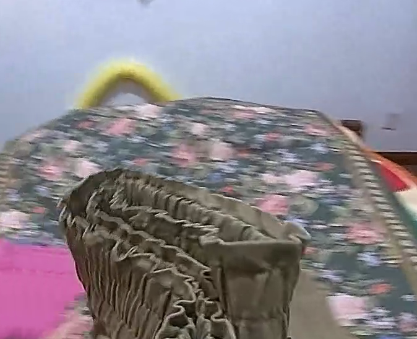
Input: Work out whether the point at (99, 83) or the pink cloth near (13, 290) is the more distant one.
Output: The point at (99, 83)
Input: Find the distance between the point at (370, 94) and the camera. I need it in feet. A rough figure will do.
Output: 6 ft
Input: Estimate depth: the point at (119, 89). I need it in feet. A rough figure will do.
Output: 5 ft
